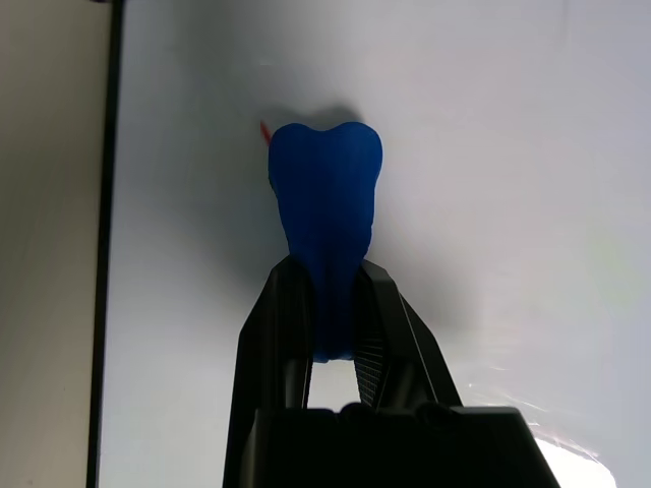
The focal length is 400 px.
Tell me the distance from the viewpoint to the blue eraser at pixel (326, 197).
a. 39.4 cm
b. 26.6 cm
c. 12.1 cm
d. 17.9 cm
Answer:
c. 12.1 cm
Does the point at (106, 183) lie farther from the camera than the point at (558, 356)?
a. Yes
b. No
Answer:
b. No
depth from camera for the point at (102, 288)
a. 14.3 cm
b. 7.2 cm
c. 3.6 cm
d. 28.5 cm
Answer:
a. 14.3 cm
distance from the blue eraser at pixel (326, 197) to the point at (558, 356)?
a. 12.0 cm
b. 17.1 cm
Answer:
a. 12.0 cm
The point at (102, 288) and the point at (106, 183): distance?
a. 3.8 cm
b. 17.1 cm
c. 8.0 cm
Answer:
a. 3.8 cm
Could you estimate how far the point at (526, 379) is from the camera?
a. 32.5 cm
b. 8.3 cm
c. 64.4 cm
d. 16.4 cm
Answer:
d. 16.4 cm
